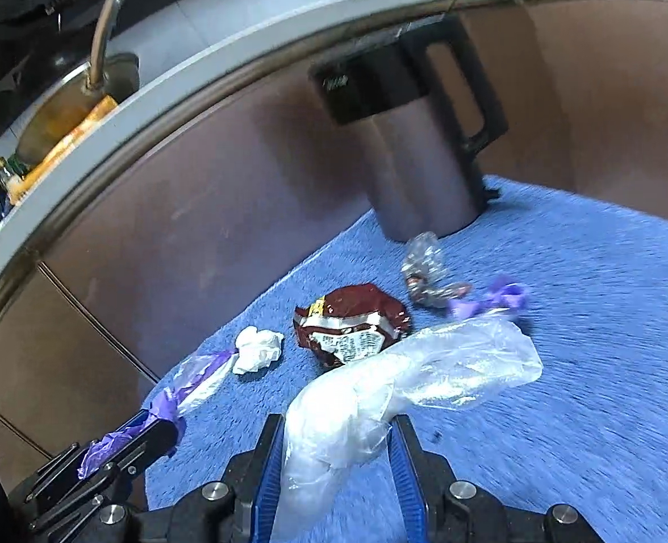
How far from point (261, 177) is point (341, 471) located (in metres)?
0.435

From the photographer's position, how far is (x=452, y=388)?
10.1 centimetres

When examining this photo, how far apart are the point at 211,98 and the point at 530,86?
75.9 centimetres

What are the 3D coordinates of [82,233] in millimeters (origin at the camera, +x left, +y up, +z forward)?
(326, 66, 371)

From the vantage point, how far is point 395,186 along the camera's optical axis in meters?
0.393

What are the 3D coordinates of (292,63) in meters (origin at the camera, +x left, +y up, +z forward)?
(0.060, 0.310, 0.447)

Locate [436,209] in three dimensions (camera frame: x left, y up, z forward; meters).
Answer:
(-0.117, 0.074, 0.389)

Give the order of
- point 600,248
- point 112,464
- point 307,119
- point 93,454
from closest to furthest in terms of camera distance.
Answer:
point 112,464 < point 93,454 < point 600,248 < point 307,119

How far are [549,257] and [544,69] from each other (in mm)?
792

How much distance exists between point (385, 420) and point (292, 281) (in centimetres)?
39.6

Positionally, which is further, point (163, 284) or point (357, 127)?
point (163, 284)

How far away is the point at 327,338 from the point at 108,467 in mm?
210

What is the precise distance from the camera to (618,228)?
268 millimetres

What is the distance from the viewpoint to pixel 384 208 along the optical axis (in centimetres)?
42.8

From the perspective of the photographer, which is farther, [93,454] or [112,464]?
[93,454]

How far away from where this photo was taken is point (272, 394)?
32.5 centimetres

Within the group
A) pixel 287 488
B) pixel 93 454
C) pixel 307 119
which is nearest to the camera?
pixel 287 488

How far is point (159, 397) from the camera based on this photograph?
7.68 inches

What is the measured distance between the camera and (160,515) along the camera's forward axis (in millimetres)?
61

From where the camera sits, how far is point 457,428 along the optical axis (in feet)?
0.676

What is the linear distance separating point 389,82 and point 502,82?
0.527m

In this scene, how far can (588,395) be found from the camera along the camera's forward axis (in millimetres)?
172

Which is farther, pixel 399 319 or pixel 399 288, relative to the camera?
pixel 399 288
